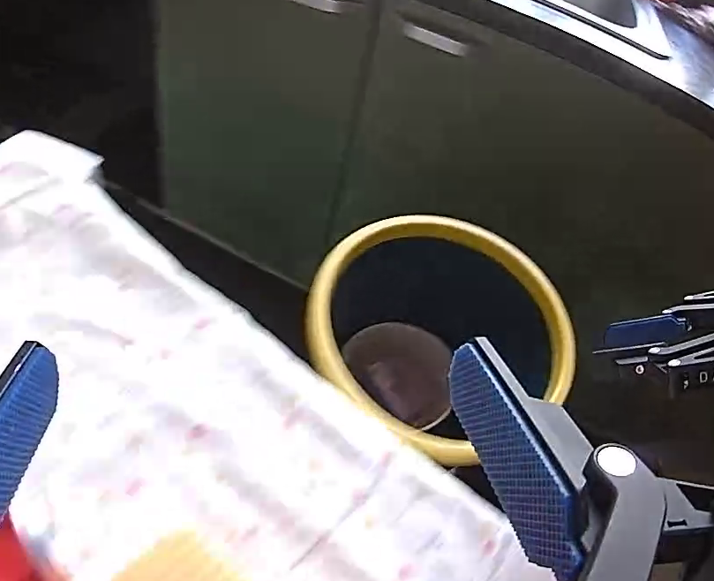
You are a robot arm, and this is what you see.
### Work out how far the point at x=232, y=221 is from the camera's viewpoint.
Approximately 43.2 inches.

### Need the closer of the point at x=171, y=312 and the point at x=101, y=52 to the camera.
The point at x=171, y=312 is closest.

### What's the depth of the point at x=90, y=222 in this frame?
Its depth is about 14.1 inches.

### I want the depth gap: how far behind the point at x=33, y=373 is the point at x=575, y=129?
My estimate is 21.9 inches.

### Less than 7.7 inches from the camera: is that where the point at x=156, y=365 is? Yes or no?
No.

